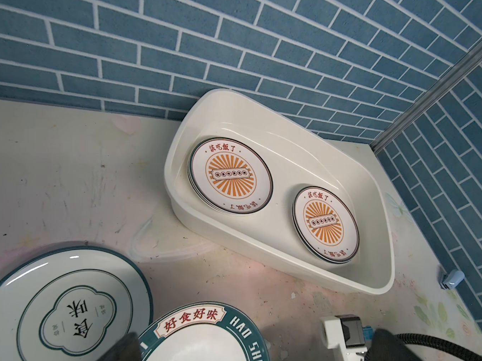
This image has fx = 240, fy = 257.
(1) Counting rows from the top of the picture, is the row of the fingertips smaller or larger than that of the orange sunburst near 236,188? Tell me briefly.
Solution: The row number is larger for the fingertips.
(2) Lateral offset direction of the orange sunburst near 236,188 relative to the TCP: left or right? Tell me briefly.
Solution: left
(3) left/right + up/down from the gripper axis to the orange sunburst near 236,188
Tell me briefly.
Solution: It's 0.032 m left and 0.108 m down.
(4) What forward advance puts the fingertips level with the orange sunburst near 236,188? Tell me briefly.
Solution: Still 0.389 m.
